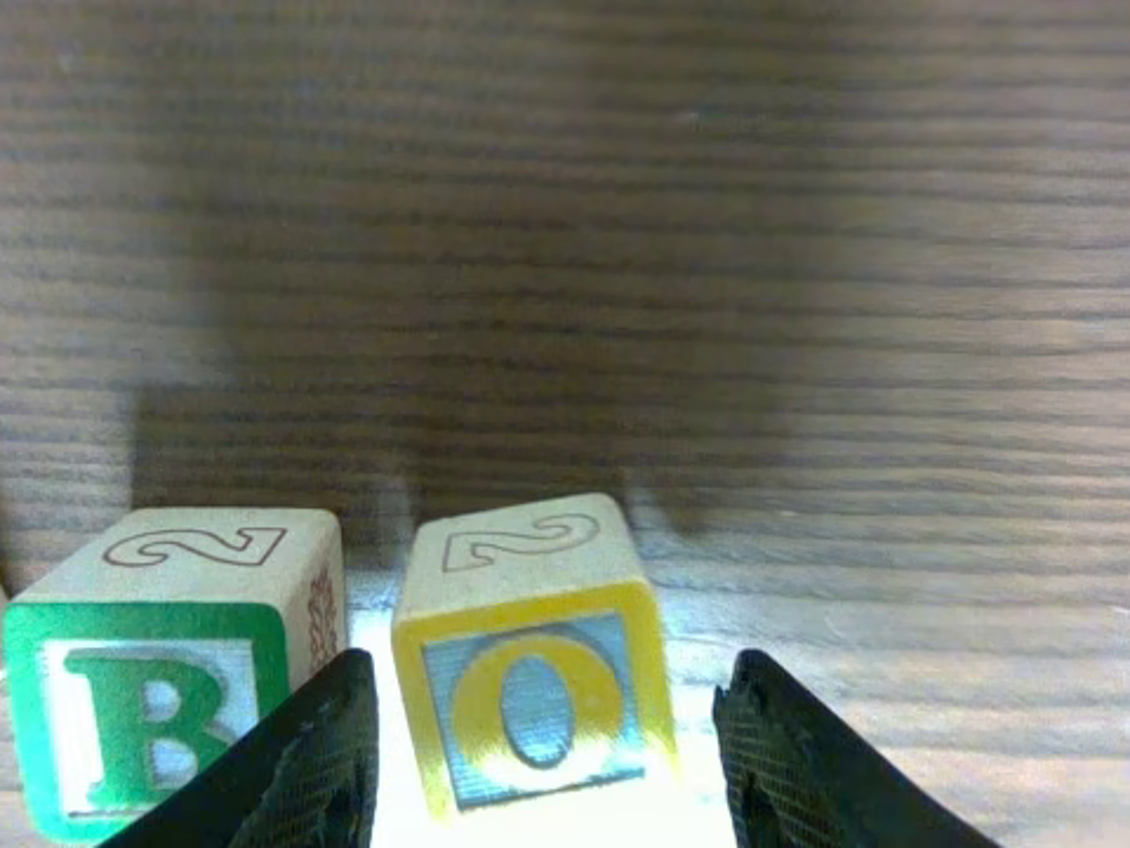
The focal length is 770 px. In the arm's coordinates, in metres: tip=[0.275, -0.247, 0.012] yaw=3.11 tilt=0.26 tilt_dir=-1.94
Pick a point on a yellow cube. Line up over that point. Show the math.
Yellow cube: at (526, 620)
Going straight down, the gripper lands at: (537, 695)
Gap right in the image ≈ -0.001 m
Gap up in the image ≈ 0.014 m
Image right, in the arm's axes = (cos(yaw), sin(yaw)) = (cos(3.11), sin(3.11)) = (-1.000, 0.032)
Image up, in the arm's axes = (-sin(yaw), cos(yaw)) = (-0.032, -1.000)
Move = gap right * image right + gap up * image up = -0.001 * (-1.000, 0.032) + 0.014 * (-0.032, -1.000) = (0.001, -0.014) m
Goal = tip + move = (0.275, -0.247) + (0.001, -0.014) = (0.276, -0.261) m
Length of the move = sqrt(0.001^2 + (-0.014)^2) = 0.014 m
Lined up before the move (within 0.02 m)? 0.014 < 0.02, so yes
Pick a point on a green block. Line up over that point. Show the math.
Green block: at (149, 681)
Going straight down, the gripper lands at: (537, 695)
Gap right in the image ≈ -0.043 m
Gap up in the image ≈ 0.007 m
Image right, in the arm's axes = (cos(yaw), sin(yaw)) = (cos(3.11), sin(3.11)) = (-1.000, 0.032)
Image up, in the arm's axes = (-sin(yaw), cos(yaw)) = (-0.032, -1.000)
Move = gap right * image right + gap up * image up = -0.043 * (-1.000, 0.032) + 0.007 * (-0.032, -1.000) = (0.043, -0.008) m
Goal = tip + move = (0.275, -0.247) + (0.043, -0.008) = (0.318, -0.255) m
Length of the move = sqrt(0.043^2 + (-0.008)^2) = 0.044 m
Lined up before the move (within 0.02 m)? 0.044 >= 0.02, so no
